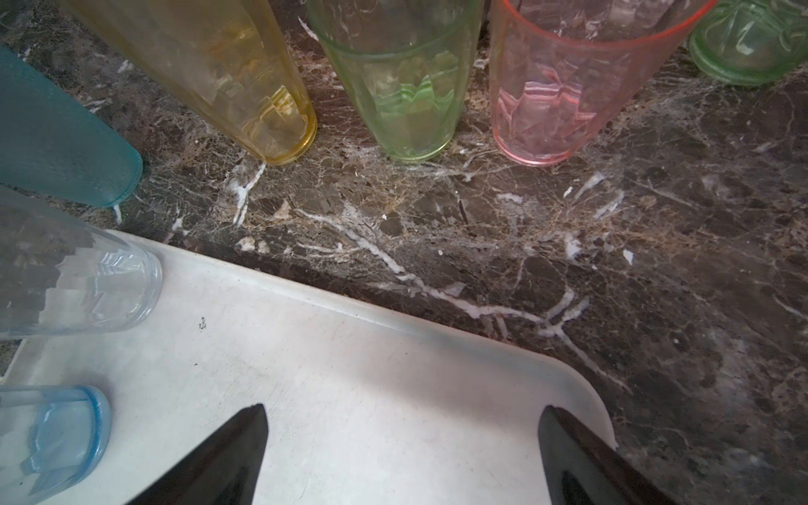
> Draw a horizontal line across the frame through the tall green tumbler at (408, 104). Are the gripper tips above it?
no
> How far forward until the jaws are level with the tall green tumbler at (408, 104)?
0.101 m
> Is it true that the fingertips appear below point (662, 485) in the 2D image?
no
